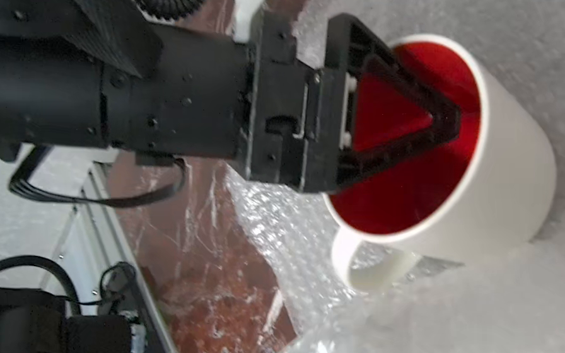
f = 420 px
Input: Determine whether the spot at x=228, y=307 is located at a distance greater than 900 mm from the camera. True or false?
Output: false
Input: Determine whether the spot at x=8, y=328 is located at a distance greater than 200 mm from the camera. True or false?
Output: true
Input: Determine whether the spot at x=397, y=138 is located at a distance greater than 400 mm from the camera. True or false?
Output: false
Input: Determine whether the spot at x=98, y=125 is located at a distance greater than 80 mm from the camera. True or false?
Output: true
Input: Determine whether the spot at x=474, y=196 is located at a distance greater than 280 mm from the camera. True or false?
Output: false
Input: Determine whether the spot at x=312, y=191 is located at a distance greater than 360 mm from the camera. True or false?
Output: false
